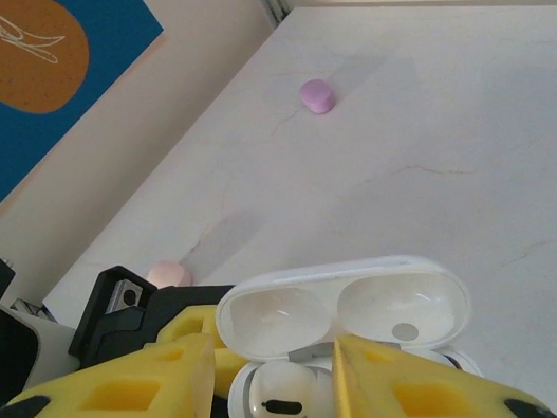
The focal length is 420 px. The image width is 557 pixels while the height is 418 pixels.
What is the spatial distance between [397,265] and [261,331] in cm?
3.8

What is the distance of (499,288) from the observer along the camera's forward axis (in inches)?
14.63

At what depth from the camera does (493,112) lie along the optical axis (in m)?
0.48

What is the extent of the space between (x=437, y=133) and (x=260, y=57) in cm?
39.7

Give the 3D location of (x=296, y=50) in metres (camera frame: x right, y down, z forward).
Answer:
(0.031, -0.279, 0.728)

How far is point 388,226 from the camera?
1.489 ft

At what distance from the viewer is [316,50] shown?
0.70 meters

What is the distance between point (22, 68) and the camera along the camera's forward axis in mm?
565

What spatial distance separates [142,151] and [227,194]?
0.786ft

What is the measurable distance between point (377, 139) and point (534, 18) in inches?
10.06

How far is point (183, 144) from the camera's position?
0.71 m

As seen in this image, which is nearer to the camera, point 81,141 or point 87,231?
point 81,141

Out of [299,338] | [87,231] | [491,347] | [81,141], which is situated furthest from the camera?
[87,231]

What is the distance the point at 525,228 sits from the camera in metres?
0.39

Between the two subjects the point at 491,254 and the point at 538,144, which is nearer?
the point at 491,254

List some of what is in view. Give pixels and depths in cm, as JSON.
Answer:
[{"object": "white earbud", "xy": [284, 396], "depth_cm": 9.4}]

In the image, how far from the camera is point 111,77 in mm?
660

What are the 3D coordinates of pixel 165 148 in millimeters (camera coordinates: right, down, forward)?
(-211, -113, 770)
